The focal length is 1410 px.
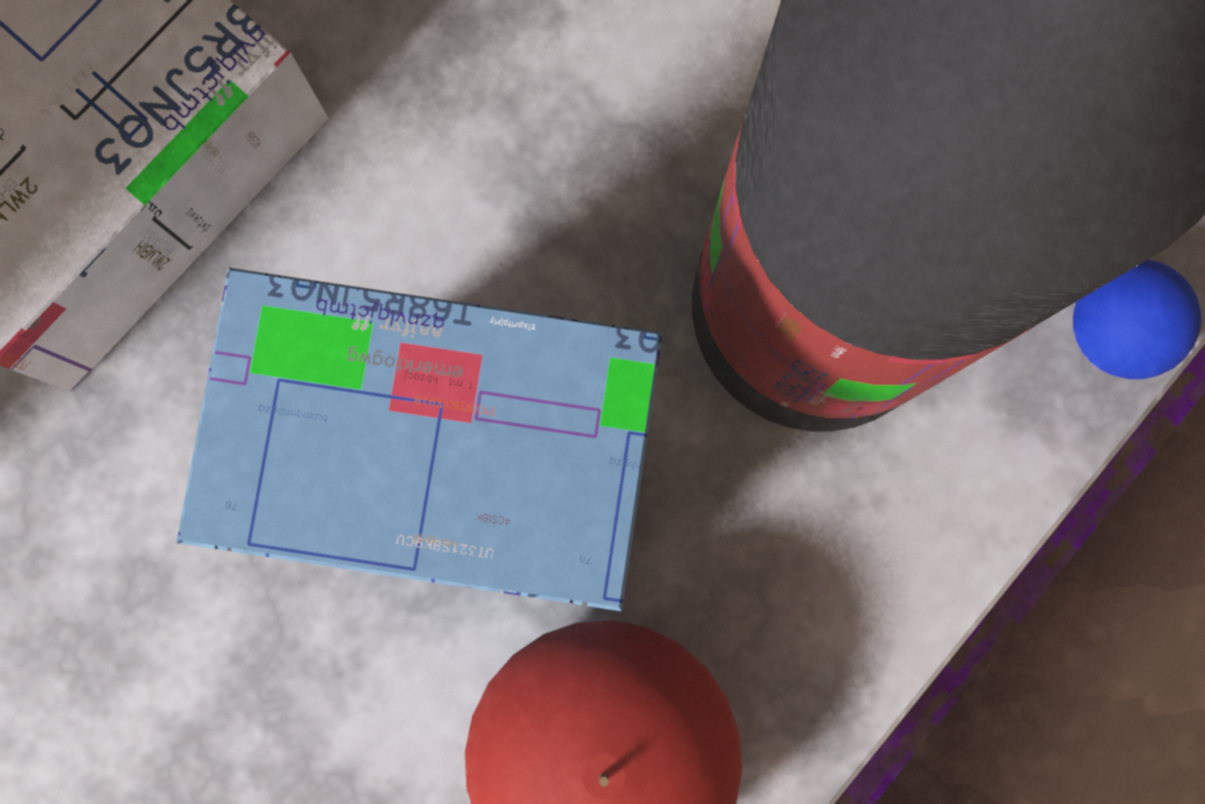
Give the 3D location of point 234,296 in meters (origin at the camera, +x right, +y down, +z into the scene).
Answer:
(-0.082, -0.024, 0.314)

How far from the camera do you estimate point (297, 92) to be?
0.46 metres

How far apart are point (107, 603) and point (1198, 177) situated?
14.55 inches

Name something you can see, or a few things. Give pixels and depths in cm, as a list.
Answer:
- box (422, 439): 31.0 cm

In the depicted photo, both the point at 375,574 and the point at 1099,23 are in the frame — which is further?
the point at 375,574

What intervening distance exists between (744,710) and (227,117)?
252 millimetres

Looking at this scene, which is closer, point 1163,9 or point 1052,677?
point 1163,9

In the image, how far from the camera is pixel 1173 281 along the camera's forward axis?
449 millimetres

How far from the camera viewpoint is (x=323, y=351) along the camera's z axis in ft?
1.02

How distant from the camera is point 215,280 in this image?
1.593ft

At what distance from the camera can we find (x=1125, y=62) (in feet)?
0.68

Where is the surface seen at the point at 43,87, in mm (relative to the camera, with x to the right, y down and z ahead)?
(-170, -96, 429)

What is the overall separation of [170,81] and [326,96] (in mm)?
74

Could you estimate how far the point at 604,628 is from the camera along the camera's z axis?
42.0 centimetres

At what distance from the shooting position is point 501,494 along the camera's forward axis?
0.31 meters

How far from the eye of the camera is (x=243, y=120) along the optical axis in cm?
43.9

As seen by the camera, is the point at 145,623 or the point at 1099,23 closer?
the point at 1099,23

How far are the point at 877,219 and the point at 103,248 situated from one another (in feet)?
0.87
